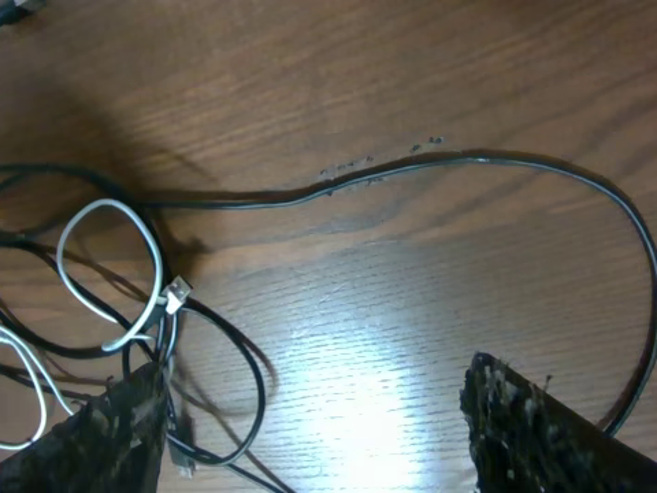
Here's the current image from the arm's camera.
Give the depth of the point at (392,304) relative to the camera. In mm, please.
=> about 268 millimetres
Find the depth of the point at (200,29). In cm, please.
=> about 25.2 centimetres
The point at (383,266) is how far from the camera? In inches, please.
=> about 10.4 inches
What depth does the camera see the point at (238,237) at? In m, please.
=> about 0.275 metres
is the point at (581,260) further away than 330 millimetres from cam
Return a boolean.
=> false
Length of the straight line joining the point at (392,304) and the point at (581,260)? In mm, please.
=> about 104 millimetres
